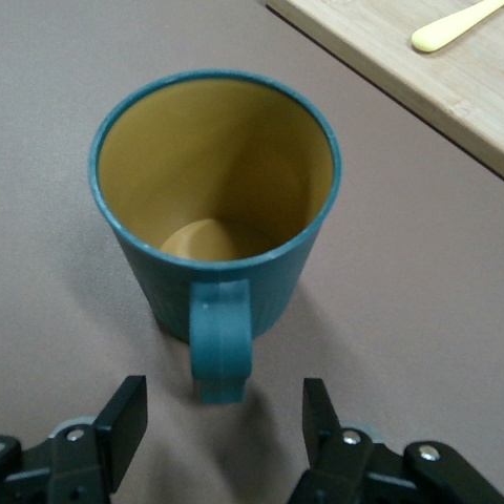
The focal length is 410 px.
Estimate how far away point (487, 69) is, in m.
0.290
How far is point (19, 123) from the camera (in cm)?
26.1
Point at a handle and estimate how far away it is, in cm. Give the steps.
Pixel: (219, 338)
Edges: (190, 341), (251, 341)
Size in pixels = 251 − 190 = 61 px
Actual size ≈ 1.7 cm
Depth = focal length × actual size ÷ size in pixels = 410 × 1.7 ÷ 61 = 11.4 cm
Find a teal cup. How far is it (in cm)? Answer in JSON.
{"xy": [215, 163], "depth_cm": 19.0}
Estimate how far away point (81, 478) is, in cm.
8.8
